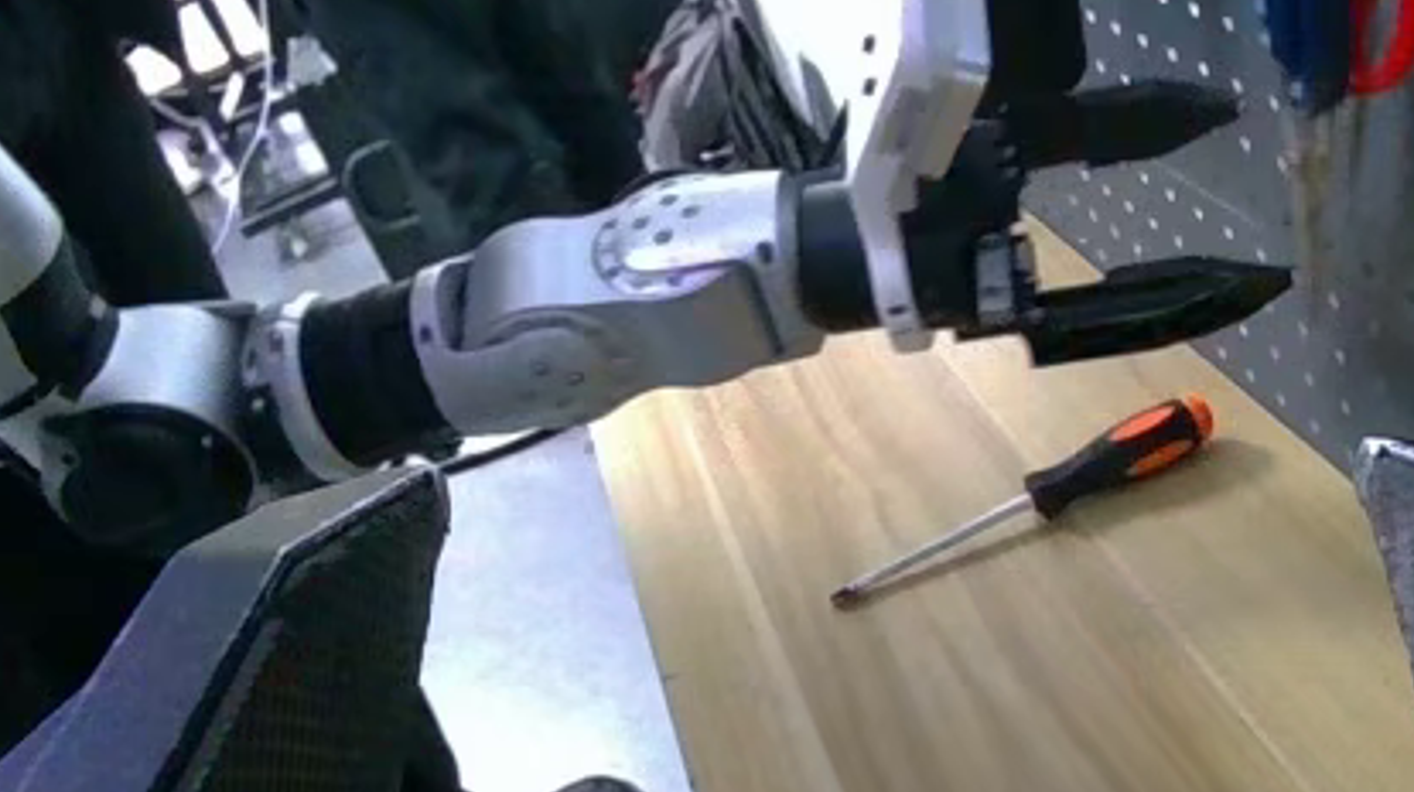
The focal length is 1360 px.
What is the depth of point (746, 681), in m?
0.544
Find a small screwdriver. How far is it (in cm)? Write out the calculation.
Pixel: (1149, 445)
Edge pixels: (833, 602), (1212, 413)
Size in pixels = √((1212 − 833)² + (602 − 413)²) = 424 px
Physical size ≈ 17.9 cm
Depth = focal length × physical size ÷ size in pixels = 1360 × 17.9 ÷ 424 = 57.4 cm
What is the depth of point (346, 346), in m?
0.462
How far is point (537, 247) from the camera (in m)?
0.445
